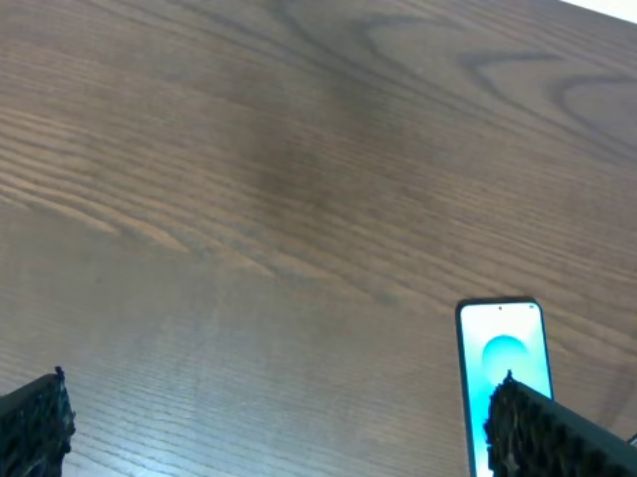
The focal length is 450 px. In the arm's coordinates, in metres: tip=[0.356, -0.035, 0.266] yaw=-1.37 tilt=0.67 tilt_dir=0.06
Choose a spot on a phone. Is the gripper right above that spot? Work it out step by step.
Phone: at (499, 323)
Where the gripper would land: (243, 358)
Error right in the image ≈ 0.215 m
Error up in the image ≈ 0.031 m
Image right, in the arm's axes = (cos(yaw), sin(yaw)) = (cos(-1.37), sin(-1.37)) = (0.199, -0.980)
Image up, in the arm's axes = (-sin(yaw), cos(yaw)) = (0.980, 0.199)
Move = error right * image right + error up * image up = 0.215 * (0.199, -0.980) + 0.031 * (0.980, 0.199) = (0.073, -0.205) m
New position = tip + move = (0.356, -0.035) + (0.073, -0.205) = (0.429, -0.240) m
Distance to move = sqrt(0.073^2 + (-0.205)^2) = 0.218 m
Lined up (within 0.02 m)? 0.218 >= 0.02, so no
